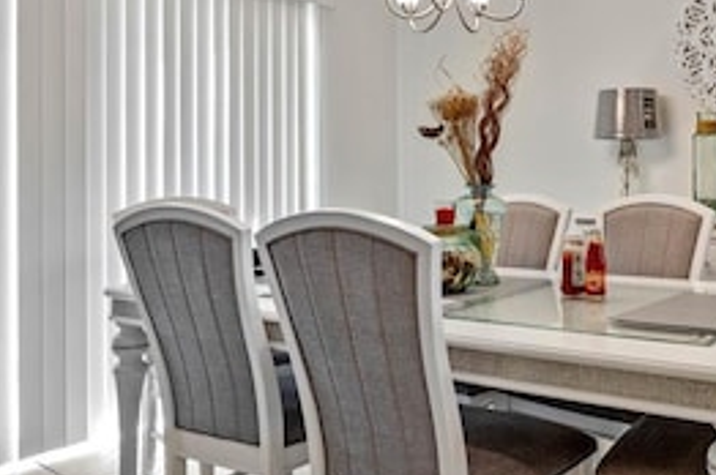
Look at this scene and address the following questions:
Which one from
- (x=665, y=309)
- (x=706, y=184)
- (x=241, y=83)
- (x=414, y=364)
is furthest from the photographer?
(x=241, y=83)

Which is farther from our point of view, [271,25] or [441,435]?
[271,25]

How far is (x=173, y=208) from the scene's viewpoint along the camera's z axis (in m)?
1.96

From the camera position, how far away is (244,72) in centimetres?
382

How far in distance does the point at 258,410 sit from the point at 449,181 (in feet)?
8.43

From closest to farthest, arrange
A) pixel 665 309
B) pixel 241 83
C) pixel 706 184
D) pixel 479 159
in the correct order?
pixel 665 309
pixel 479 159
pixel 706 184
pixel 241 83

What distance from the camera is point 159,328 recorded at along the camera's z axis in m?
2.18

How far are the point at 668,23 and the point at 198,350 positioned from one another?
2.50 m

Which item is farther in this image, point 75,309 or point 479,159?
point 75,309

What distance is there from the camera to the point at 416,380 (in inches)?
58.1

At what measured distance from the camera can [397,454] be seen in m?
1.58

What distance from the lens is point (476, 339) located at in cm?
159

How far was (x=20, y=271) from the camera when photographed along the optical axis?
10.5 feet

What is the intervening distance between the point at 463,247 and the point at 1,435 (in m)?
2.01

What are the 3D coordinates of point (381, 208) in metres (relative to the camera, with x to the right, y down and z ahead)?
(0.17, -0.18, 4.52)

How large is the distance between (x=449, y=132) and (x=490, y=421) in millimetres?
795

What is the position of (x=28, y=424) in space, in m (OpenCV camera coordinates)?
(-1.17, 0.68, 3.24)

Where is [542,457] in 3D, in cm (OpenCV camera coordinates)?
(43, 50, 169)

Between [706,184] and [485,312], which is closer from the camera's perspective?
[485,312]

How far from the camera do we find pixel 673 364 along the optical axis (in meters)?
1.28

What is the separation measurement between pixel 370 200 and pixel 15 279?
1.83 metres

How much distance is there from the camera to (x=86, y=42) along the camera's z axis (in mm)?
3302

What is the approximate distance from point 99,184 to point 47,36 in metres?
0.61
